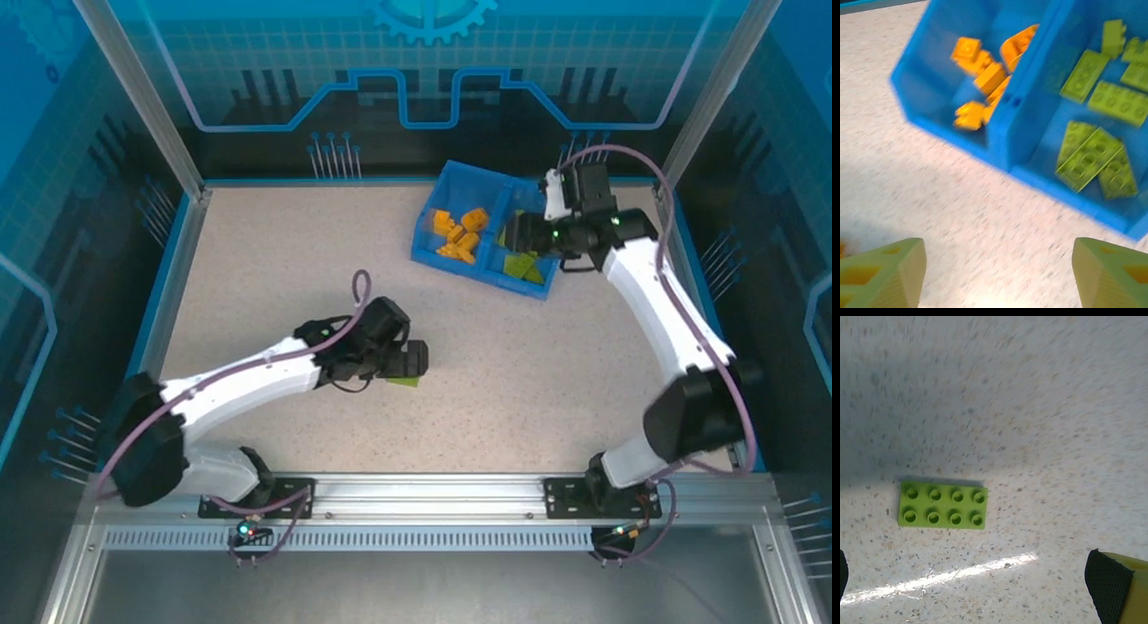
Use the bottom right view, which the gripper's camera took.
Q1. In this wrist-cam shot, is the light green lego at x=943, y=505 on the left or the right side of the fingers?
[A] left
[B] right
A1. A

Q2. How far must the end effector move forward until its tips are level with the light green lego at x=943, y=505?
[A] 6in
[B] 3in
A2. B

